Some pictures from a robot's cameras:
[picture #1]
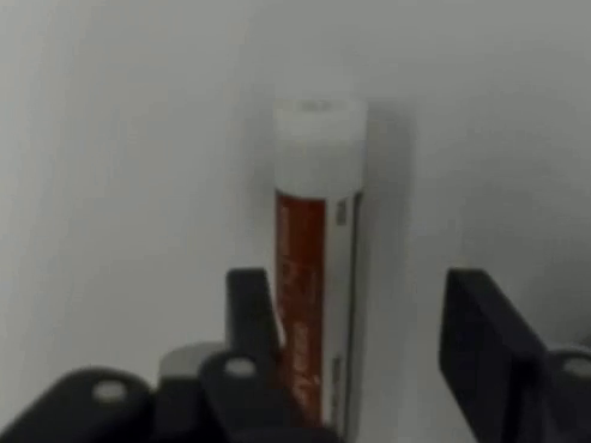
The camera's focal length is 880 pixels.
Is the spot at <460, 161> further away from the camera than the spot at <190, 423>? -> Yes
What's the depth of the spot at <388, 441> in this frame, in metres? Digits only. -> 0.222
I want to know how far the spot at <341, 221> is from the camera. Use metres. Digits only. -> 0.178
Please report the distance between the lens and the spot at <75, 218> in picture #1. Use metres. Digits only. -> 0.194
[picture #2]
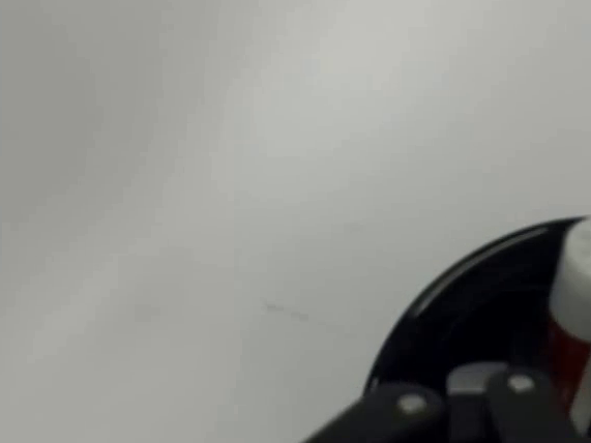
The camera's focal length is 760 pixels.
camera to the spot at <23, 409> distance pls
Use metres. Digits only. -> 0.254
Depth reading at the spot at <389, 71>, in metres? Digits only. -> 0.247
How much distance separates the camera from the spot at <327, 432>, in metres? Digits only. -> 0.112
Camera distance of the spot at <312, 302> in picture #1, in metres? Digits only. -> 0.183
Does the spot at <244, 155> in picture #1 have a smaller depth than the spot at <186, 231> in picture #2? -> Yes
